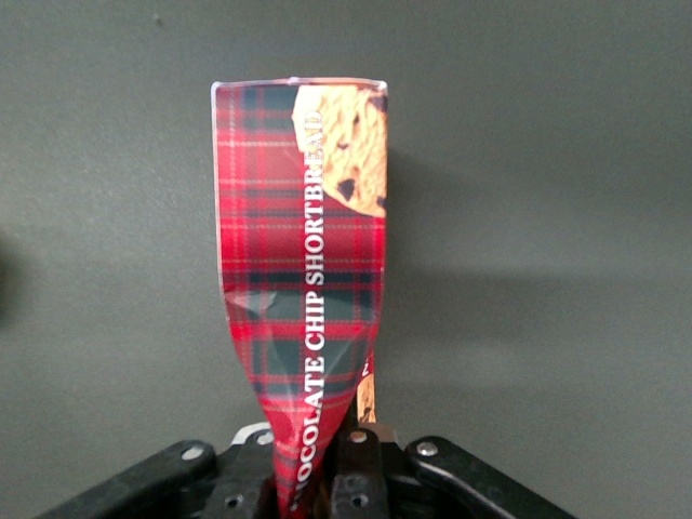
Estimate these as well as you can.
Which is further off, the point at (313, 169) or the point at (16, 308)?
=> Between the point at (313, 169) and the point at (16, 308), the more distant from the lens is the point at (16, 308).
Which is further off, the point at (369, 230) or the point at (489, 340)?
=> Between the point at (369, 230) and the point at (489, 340), the more distant from the lens is the point at (489, 340).
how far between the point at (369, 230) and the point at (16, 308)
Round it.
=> The 3D distance between the point at (369, 230) and the point at (16, 308) comes to 21 centimetres.
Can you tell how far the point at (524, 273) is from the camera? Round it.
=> From where the picture was taken, the point at (524, 273) is about 22 centimetres away.
